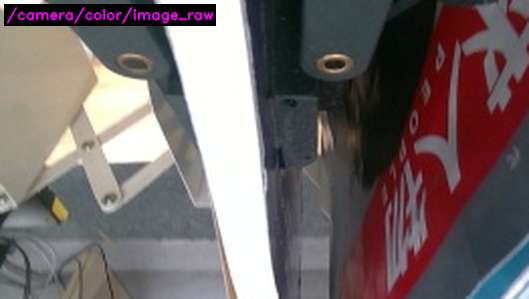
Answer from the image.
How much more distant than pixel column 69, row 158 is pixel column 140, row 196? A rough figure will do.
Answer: 119 centimetres.
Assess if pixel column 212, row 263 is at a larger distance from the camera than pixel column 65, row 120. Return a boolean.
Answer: True
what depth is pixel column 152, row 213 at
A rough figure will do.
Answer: 154 centimetres.
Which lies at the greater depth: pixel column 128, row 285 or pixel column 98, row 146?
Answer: Pixel column 128, row 285.
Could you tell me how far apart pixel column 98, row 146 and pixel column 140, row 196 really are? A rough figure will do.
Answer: 123 centimetres.
